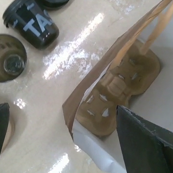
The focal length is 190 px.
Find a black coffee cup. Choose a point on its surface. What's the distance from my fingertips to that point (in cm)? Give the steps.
Where the fingertips would meet: at (61, 106), depth ≈ 14.8 cm
Black coffee cup: at (32, 25), depth ≈ 36.5 cm
Ahead = object depth − fingertip depth = 36.5 − 14.8 = 21.7 cm
Right of the fingertips ≈ -6.8 cm
Down from the fingertips ≈ -12.1 cm
Distance = √(ahead² + right² + down²) = √(21.7² + (-6.8)² + (-12.1)²) = 25.8 cm
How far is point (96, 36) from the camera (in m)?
0.447
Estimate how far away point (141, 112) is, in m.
0.372
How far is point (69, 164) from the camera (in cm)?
42.1
